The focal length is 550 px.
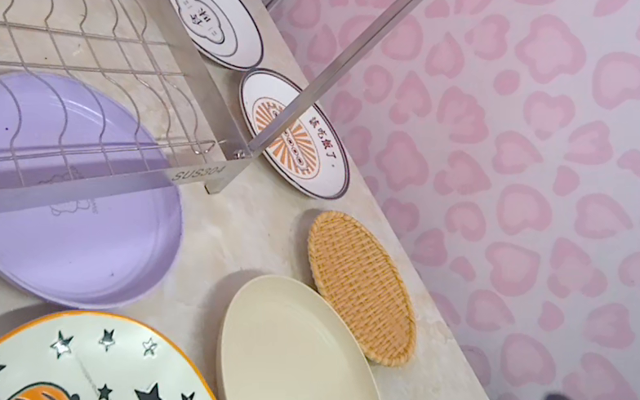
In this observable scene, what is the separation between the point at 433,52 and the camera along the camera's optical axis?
0.859m

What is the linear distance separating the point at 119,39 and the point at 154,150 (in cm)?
14.8

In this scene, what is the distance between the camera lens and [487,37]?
0.818 meters

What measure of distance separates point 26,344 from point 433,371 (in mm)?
513

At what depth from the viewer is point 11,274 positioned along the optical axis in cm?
34.0

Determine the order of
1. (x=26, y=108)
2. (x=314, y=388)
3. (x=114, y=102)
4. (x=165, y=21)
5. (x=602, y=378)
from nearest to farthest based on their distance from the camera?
1. (x=26, y=108)
2. (x=114, y=102)
3. (x=314, y=388)
4. (x=165, y=21)
5. (x=602, y=378)

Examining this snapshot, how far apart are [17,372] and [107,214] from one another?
5.71 inches

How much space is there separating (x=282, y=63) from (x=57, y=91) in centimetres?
46.8

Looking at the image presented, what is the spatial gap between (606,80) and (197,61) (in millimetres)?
543

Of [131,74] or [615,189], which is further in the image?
[615,189]

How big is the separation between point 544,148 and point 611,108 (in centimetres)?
9.4

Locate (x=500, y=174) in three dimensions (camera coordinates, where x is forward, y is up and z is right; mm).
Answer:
(832, 42, 258)

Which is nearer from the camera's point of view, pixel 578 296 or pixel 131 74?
pixel 131 74

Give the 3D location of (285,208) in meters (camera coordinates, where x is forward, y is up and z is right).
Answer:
(0.659, -0.005, -0.045)

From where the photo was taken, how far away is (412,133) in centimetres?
89.0

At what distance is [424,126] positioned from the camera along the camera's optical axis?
880 millimetres

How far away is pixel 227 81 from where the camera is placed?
702 millimetres

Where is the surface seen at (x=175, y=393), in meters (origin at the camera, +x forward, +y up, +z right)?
(0.408, -0.126, -0.106)

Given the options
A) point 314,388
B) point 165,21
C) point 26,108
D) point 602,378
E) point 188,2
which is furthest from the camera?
point 602,378

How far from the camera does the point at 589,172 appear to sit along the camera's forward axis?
0.777 meters

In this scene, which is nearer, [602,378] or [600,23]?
[600,23]

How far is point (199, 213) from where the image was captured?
1.779ft

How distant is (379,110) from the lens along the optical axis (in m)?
0.913
